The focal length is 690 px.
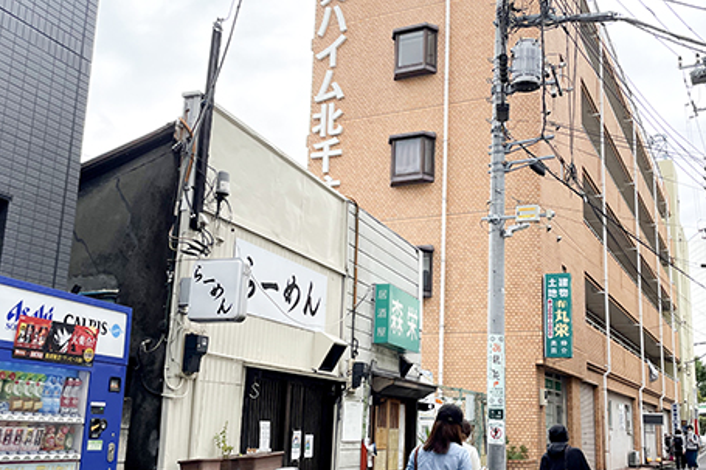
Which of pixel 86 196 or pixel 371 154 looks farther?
pixel 371 154

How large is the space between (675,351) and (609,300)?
25207 millimetres

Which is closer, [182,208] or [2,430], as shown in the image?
[2,430]

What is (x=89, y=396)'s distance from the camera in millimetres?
5263

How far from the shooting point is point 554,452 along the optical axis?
346 inches

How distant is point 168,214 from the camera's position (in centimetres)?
710

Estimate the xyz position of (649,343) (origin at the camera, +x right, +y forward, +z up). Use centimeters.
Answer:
(1588, 3597, -580)

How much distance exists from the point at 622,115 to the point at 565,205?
528 inches

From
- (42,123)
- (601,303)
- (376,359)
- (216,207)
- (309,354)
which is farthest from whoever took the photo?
(601,303)

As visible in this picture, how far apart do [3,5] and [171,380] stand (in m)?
3.42

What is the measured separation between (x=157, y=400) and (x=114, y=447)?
99cm

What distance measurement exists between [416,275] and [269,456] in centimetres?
641

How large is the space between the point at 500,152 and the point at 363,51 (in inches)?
346

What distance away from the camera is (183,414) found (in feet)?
21.7

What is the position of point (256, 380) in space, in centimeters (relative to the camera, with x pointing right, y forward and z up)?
(-108, 789, -166)

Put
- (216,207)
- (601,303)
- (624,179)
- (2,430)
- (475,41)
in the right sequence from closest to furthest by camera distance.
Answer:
(2,430)
(216,207)
(475,41)
(601,303)
(624,179)

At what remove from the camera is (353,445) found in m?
9.68

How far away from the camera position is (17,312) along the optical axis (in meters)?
4.69

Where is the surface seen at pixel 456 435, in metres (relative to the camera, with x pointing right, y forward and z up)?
(0.86, 5.61, -1.65)

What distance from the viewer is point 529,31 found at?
20.4 meters

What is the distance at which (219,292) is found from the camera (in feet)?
21.4

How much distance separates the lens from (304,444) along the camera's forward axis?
878 centimetres

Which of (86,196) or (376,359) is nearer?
(86,196)
